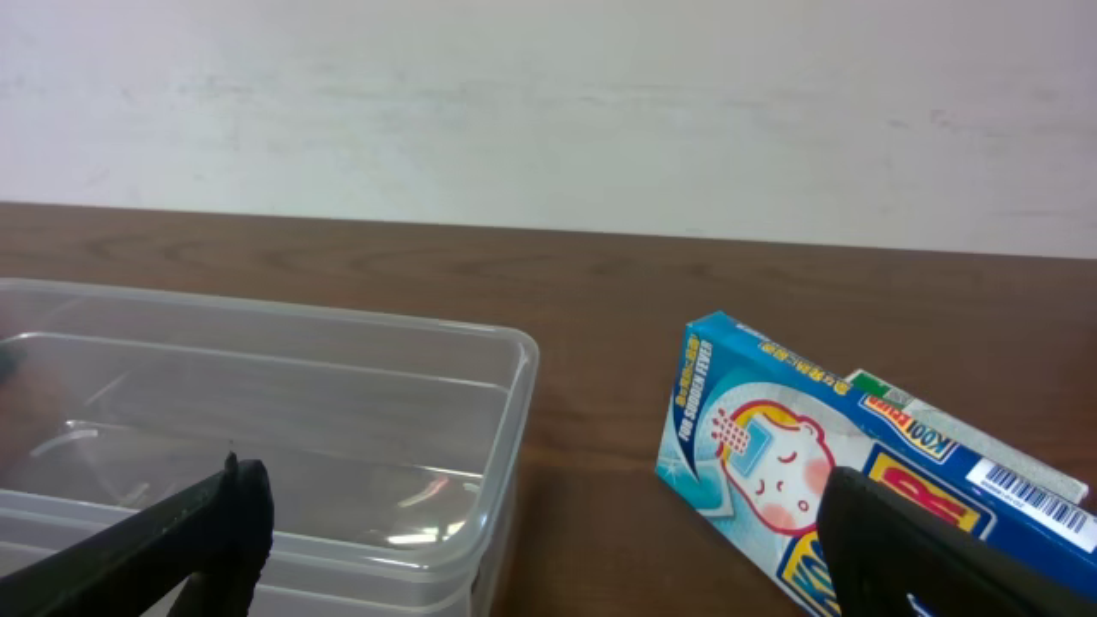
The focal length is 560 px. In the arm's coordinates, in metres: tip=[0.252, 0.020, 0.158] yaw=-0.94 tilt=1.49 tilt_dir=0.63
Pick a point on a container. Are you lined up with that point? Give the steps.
Container: at (158, 379)
Where the gripper would land if lowered straight down: below the picture
Error right in the picture ≈ -0.225 m
Error up in the picture ≈ 0.189 m
Picture right, in the arm's axes = (cos(yaw), sin(yaw)) = (cos(-0.94), sin(-0.94)) = (0.590, -0.808)
Picture up, in the arm's axes = (-sin(yaw), cos(yaw)) = (0.808, 0.590)
Move = error right · picture right + error up · picture up = -0.225 · (0.590, -0.808) + 0.189 · (0.808, 0.590) = (0.020, 0.293) m
Goal = tip + move = (0.252, 0.020) + (0.020, 0.293) = (0.272, 0.313) m
Length of the move = √(0.020² + 0.293²) = 0.294 m
Lined up (within 0.02 m)? 0.294 ≥ 0.02, so no
